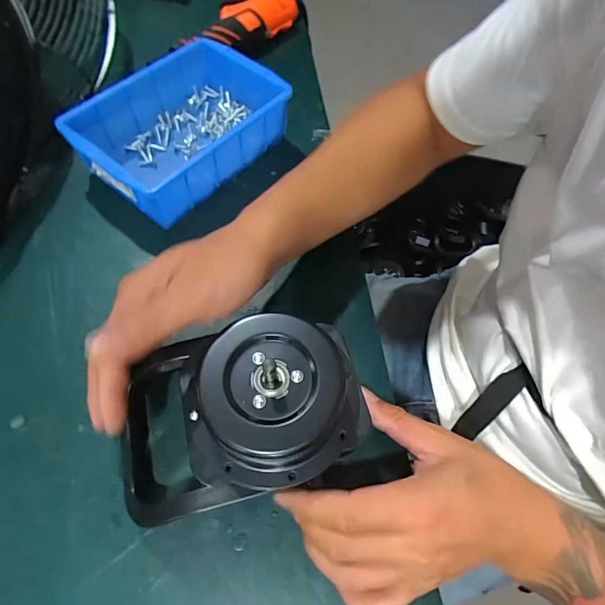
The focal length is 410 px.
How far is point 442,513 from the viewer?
0.765ft

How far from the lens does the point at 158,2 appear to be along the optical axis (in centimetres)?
61.5

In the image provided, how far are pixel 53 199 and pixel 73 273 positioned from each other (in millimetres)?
99

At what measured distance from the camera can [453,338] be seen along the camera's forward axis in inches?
18.38

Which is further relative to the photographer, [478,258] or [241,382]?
[478,258]

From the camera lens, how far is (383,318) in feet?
1.74

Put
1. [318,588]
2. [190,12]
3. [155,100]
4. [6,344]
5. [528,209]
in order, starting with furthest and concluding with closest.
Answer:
[190,12] > [155,100] > [528,209] > [6,344] > [318,588]

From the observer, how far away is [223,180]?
42.4cm

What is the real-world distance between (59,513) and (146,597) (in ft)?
0.27

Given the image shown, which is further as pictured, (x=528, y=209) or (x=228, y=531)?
(x=528, y=209)

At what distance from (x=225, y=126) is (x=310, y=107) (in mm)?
107

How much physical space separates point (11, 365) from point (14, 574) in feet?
0.49

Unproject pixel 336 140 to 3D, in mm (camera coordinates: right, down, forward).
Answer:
(28, -134, 338)

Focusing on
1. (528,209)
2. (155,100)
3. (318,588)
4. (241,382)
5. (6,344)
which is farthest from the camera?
(155,100)

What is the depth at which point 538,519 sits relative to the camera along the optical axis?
0.834 ft

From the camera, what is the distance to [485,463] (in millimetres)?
264

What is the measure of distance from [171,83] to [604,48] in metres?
0.41

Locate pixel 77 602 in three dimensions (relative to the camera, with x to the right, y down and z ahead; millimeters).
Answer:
(-143, 191, 260)

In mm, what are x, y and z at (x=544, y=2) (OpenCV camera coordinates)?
(154, -191, 260)

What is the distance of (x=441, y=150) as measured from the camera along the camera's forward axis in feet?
1.26

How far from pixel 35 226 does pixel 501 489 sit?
463 millimetres

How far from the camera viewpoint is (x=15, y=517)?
0.28 meters
